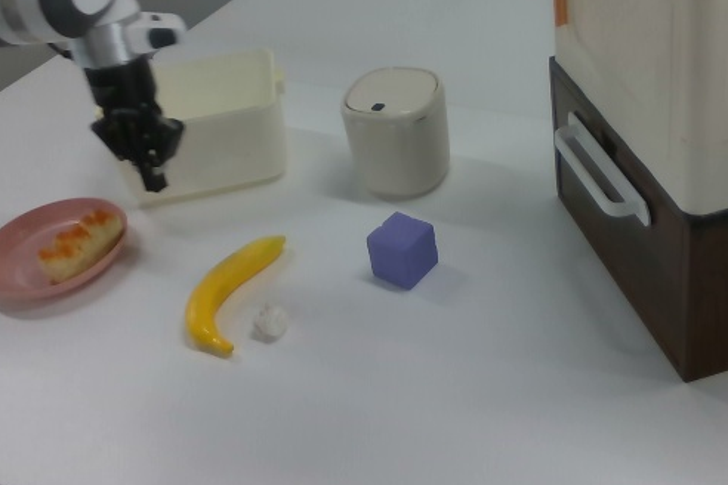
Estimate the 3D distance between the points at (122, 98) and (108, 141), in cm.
9.7
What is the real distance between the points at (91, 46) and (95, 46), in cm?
0.5
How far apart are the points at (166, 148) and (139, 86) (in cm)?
8.1
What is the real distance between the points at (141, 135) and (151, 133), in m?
0.012
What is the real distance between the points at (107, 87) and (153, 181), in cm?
14.1
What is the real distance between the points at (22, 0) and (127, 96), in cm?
18.5
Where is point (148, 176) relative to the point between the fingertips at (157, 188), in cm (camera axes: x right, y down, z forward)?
-0.9, -1.5, -0.8
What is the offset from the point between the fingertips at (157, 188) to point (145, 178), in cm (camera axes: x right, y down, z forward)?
-1.1, -1.4, -1.3
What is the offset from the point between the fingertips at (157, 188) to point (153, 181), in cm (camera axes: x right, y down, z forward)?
0.0, -1.0, -2.0
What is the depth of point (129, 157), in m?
1.116
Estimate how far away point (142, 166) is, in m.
1.122
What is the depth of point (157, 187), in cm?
112.4
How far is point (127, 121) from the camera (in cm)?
108.7
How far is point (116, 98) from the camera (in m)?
1.043
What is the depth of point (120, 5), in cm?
101.0
